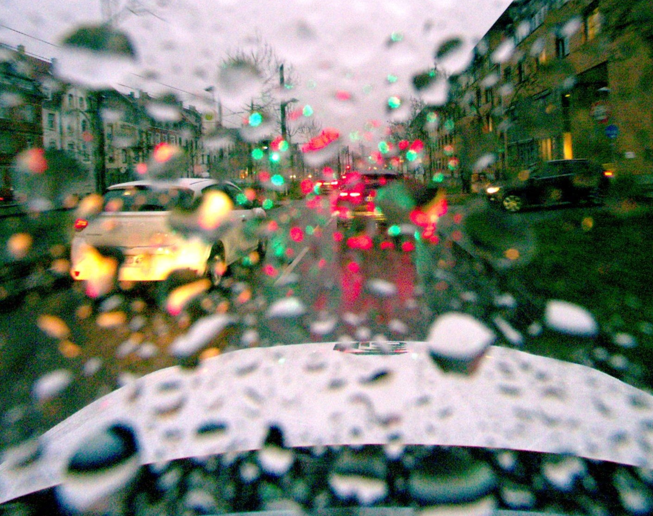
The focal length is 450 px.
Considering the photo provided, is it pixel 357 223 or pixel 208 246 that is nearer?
pixel 208 246

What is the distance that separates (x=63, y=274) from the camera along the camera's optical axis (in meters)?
5.25

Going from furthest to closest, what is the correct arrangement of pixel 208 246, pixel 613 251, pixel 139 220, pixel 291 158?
pixel 291 158
pixel 613 251
pixel 208 246
pixel 139 220

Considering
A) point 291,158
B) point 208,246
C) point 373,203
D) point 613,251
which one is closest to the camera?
point 208,246

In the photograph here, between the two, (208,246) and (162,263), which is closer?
(162,263)

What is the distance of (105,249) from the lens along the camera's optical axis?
17.0ft

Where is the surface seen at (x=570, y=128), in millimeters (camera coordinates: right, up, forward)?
(6163, 3158, 10457)

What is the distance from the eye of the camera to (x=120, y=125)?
6779cm

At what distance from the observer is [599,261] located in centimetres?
609

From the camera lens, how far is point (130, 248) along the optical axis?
5.19m

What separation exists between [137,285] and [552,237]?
6.66 meters

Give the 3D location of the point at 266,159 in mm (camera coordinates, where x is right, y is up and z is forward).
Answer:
(-3231, 5388, 24501)

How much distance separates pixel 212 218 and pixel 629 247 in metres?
6.24

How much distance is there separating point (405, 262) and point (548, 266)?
3858 mm

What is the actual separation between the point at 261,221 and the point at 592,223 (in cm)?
667

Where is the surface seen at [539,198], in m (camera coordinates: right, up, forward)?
(6.54, 1.75, 13.21)

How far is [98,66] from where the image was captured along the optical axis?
9.67m

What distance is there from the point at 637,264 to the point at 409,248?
4636 millimetres

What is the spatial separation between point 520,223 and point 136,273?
9.24 meters

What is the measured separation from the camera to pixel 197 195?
5.56 m

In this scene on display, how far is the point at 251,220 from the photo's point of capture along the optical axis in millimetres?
7779

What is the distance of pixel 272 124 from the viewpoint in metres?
32.9
